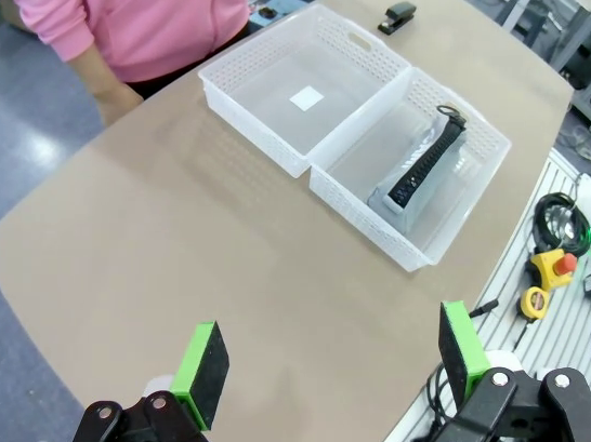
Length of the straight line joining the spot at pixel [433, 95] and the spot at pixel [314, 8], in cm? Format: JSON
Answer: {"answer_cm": 26.7}
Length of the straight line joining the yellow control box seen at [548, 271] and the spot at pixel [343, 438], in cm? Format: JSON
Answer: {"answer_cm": 52.8}
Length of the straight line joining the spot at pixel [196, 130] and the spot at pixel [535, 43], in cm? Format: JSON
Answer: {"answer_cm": 288.6}
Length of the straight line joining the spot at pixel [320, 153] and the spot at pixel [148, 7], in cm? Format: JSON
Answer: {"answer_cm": 39.8}
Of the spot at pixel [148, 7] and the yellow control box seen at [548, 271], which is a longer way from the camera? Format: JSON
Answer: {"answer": "yellow control box seen at [548, 271]"}
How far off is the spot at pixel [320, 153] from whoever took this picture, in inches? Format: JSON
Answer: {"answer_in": 20.5}
